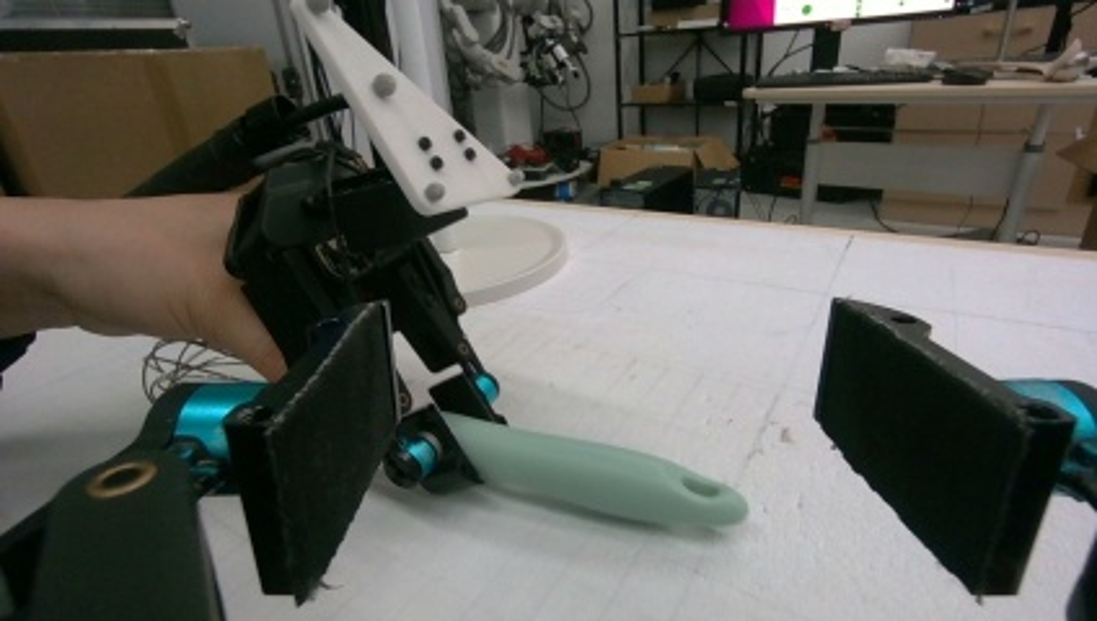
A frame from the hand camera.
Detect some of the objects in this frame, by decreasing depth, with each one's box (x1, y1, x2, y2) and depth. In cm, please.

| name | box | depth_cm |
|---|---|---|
| cardboard box | [631, 83, 686, 104] | 294.0 |
| black metal shelf | [613, 0, 753, 155] | 283.6 |
| cardboard box | [598, 135, 740, 186] | 249.3 |
| white desk | [743, 78, 1097, 243] | 168.8 |
| cardboard box | [0, 49, 274, 199] | 158.8 |
| black keyboard | [755, 70, 937, 88] | 141.6 |
| white round base | [440, 215, 567, 305] | 45.4 |
| white desk | [0, 204, 1097, 621] | 32.7 |

